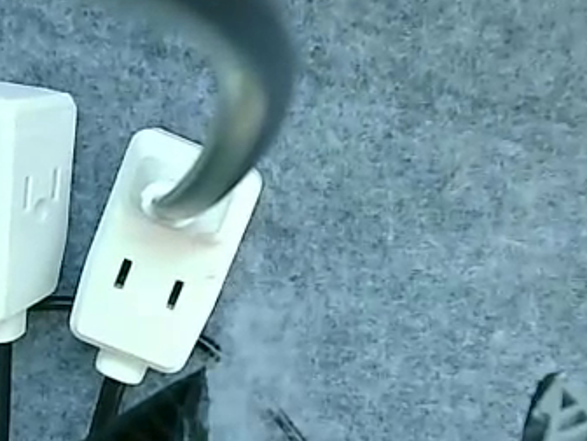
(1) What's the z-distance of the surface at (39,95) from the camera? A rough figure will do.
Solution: From the look of it, the surface at (39,95) is 164 millimeters from the camera.
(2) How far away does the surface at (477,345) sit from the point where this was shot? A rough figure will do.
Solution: The surface at (477,345) is at a depth of 188 millimeters.
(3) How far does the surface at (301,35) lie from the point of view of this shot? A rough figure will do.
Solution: From the look of it, the surface at (301,35) is 176 millimeters from the camera.
